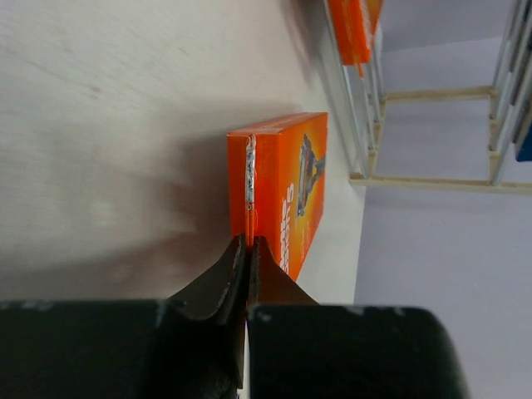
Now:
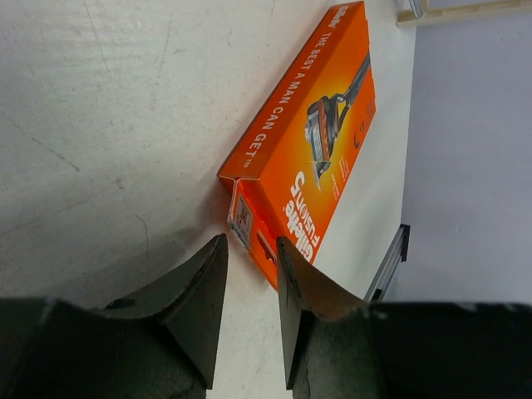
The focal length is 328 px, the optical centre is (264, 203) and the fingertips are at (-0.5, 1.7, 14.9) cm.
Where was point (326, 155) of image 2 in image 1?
[303, 199]
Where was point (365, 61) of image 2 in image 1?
[324, 158]
